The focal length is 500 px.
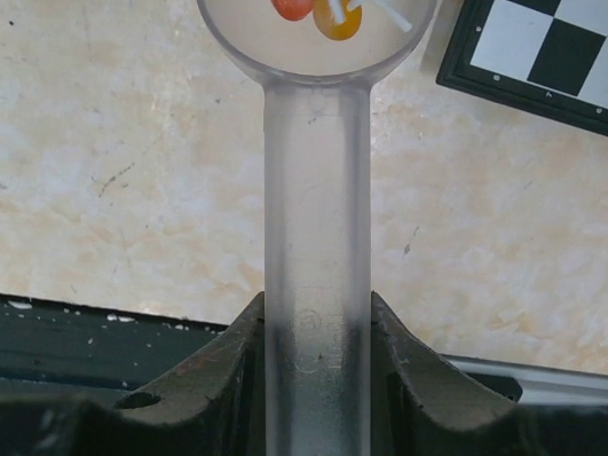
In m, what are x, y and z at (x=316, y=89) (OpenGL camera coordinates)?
(0.003, 0.031, -0.111)

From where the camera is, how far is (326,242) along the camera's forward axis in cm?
11.1

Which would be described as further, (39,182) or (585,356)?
(585,356)

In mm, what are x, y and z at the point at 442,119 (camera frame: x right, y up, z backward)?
(87, 68, -305)

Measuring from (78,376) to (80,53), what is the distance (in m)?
0.228

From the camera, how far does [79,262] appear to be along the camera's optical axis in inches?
13.08

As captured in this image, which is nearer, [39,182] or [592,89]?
[592,89]

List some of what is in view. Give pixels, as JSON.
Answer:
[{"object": "clear plastic scoop", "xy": [318, 212]}]

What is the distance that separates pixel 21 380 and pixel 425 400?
0.376 meters

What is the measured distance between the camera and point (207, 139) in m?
0.301

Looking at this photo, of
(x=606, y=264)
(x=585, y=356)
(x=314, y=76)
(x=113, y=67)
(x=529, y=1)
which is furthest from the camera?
(x=585, y=356)

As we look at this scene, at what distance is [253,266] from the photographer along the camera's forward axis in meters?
0.342

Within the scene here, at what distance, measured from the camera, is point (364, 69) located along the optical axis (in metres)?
0.110

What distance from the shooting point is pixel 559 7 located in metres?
0.259

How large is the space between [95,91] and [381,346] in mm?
250

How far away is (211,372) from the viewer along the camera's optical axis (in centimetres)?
8.5

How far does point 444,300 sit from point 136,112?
9.74 inches

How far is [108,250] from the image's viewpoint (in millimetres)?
330
